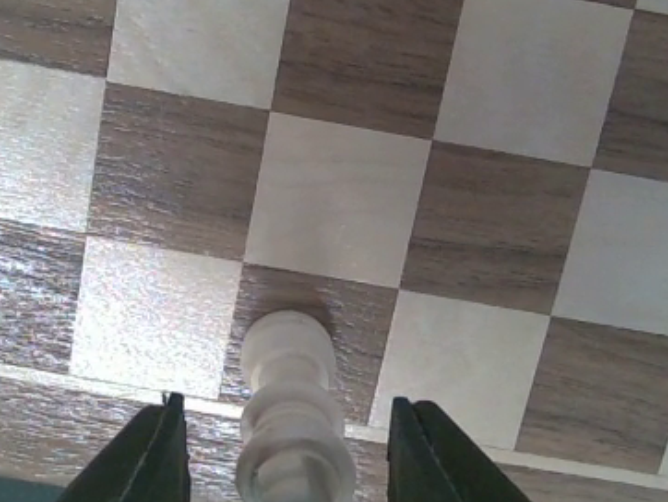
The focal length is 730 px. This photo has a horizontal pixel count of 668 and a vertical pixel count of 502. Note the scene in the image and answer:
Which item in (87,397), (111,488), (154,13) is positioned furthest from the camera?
(87,397)

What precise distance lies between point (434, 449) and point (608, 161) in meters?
0.082

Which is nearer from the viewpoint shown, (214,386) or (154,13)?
(154,13)

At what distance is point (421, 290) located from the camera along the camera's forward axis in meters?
0.144

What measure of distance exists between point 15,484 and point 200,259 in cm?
8.4

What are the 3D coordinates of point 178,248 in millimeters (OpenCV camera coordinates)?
(-30, -1, 137)

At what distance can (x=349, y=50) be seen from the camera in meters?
0.129

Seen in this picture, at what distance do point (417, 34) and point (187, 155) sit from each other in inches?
1.87

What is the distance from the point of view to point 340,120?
0.133 metres

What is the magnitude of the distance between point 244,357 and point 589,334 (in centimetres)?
6.8

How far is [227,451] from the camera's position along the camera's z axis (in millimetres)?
150

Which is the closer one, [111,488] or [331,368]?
[111,488]

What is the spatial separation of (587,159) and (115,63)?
0.089 metres

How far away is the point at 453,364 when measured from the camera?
5.85 inches

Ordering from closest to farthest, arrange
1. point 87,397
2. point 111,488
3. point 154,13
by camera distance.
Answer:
point 111,488, point 154,13, point 87,397

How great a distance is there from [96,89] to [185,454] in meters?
0.069

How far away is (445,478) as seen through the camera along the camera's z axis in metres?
0.072

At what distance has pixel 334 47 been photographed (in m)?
0.129

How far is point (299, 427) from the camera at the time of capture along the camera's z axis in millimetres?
103

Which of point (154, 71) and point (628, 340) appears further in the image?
point (628, 340)

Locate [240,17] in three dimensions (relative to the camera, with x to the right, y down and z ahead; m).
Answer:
(-0.017, -0.042, 0.126)

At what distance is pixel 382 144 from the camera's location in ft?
0.442

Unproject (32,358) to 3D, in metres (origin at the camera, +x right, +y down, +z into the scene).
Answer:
(-0.060, 0.022, 0.141)
